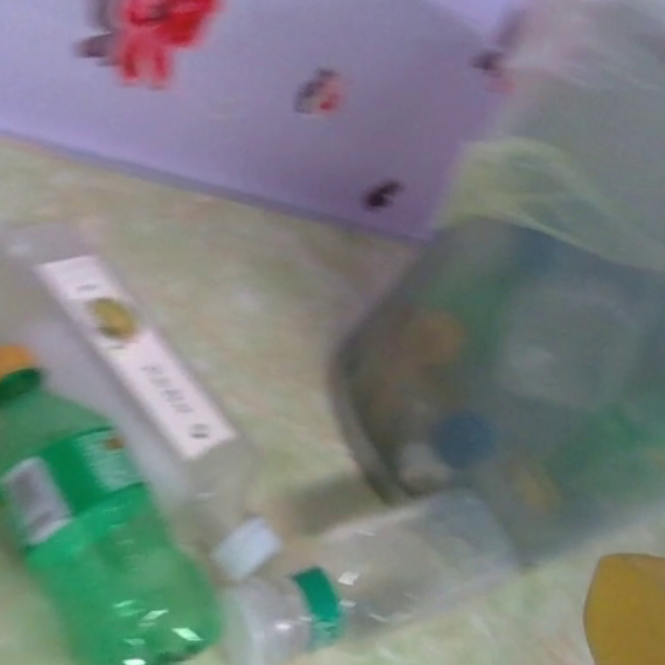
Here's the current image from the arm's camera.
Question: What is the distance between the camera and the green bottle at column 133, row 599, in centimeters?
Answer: The estimated depth of the green bottle at column 133, row 599 from the camera is 25.9 centimeters.

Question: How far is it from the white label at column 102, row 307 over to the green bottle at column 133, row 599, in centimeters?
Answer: A string stretched from the white label at column 102, row 307 to the green bottle at column 133, row 599 would measure 14.3 centimeters.

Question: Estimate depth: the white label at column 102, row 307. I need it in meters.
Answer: The white label at column 102, row 307 has a depth from the camera of 0.342 meters.

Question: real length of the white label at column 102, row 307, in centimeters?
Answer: The estimated length of the white label at column 102, row 307 is 12.0 centimeters.

